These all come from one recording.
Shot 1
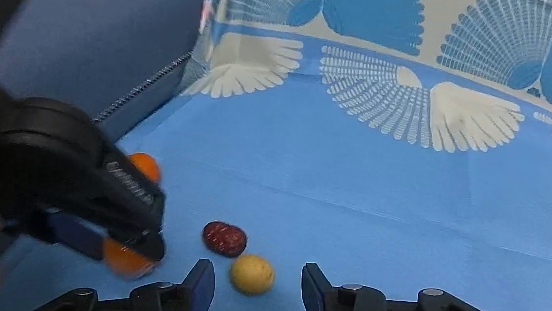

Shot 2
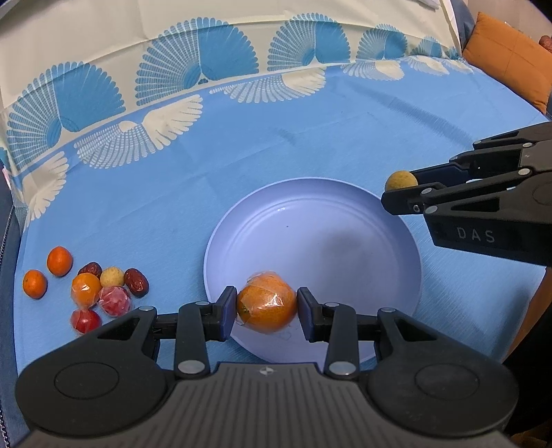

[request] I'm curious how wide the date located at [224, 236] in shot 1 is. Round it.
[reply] About 0.02 meters across.
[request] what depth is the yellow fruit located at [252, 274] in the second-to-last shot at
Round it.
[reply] Its depth is about 0.23 meters.
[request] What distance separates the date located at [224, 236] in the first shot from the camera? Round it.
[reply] About 0.25 meters from the camera.
